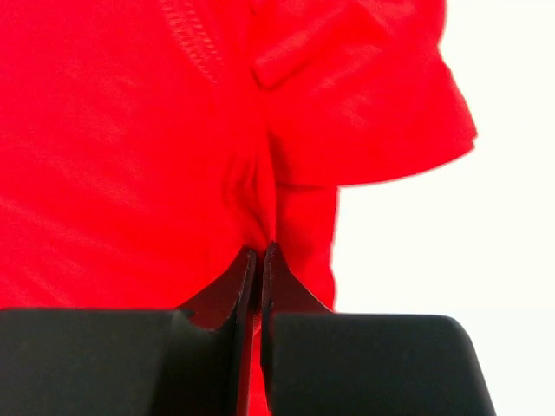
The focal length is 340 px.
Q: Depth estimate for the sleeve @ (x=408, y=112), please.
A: 15.8 cm
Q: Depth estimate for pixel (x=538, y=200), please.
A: 18.9 cm
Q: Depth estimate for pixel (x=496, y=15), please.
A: 16.6 cm
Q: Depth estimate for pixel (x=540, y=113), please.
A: 17.7 cm
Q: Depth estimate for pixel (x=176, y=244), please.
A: 18.0 cm
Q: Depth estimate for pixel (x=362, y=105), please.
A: 15.6 cm
